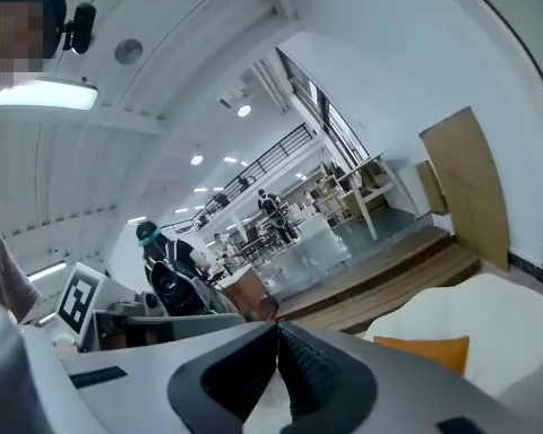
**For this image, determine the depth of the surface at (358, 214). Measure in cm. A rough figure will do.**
259 centimeters

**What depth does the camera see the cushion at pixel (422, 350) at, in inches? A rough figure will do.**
14 inches

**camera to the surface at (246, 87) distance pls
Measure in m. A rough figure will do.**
5.20 meters

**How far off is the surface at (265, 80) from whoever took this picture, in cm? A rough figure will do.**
468 centimeters

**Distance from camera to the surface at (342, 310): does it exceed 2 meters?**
no

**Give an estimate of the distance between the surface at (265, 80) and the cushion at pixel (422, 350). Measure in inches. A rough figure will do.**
254 inches

